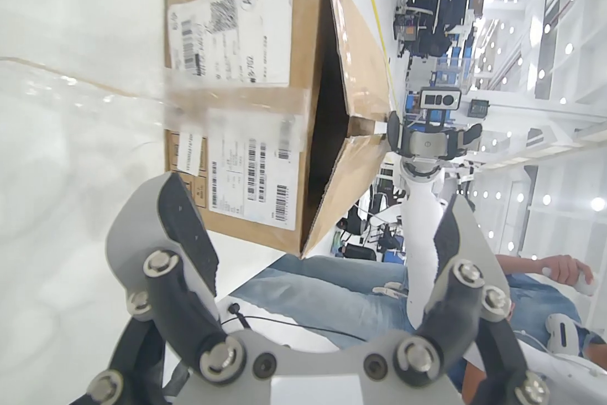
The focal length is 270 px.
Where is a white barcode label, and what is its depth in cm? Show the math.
Location: (253, 150)
Endpoints: (248, 220), (256, 113)
Size in pixels = sqrt((256 - 248)^2 + (220 - 113)^2) = 107 px
Physical size: about 9.9 cm
Depth = focal length * physical size / size in pixels = 270 * 9.9 / 107 = 25.0 cm
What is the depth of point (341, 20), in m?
0.221
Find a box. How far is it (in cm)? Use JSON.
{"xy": [224, 180], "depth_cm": 25.2}
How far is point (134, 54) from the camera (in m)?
0.229
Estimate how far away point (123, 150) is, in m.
0.236
